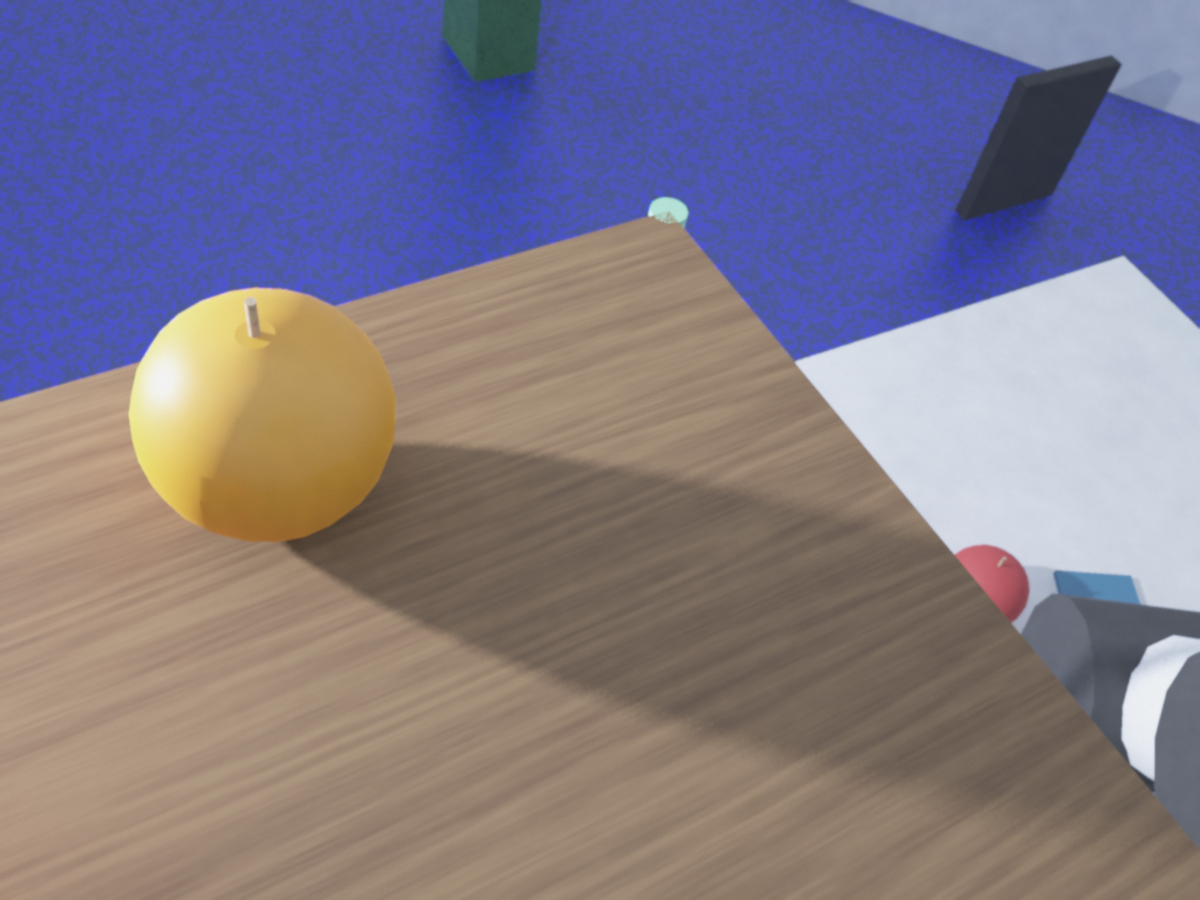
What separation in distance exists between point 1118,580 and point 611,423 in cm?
74.5

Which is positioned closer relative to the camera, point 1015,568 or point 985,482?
point 1015,568

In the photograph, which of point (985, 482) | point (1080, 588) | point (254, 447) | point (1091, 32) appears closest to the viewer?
point (254, 447)

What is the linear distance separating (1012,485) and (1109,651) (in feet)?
1.249

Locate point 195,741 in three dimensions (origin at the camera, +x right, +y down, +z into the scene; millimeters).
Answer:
(-89, 64, 263)

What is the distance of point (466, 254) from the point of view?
238.9cm

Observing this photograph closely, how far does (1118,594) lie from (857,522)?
0.709 metres

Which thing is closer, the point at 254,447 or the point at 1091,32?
the point at 254,447

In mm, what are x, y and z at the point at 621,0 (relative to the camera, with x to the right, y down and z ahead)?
(54, -1136, 3030)

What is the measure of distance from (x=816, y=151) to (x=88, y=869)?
2681 millimetres

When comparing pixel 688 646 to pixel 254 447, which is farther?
pixel 688 646

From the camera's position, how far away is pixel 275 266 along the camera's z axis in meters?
2.303

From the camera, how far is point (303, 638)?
282mm

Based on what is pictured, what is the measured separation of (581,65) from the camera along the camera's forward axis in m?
2.835

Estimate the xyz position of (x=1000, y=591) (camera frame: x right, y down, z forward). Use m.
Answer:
(0.290, 0.102, 0.866)

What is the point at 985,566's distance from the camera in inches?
34.41

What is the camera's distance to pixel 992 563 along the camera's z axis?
2.872 feet

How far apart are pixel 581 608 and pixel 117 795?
11.2cm

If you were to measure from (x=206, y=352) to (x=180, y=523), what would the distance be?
5.7cm

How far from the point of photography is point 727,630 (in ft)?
0.975

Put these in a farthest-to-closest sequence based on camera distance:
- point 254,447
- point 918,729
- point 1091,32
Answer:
point 1091,32, point 918,729, point 254,447

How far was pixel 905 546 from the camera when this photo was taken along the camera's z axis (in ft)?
1.051

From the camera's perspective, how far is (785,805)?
0.889 feet
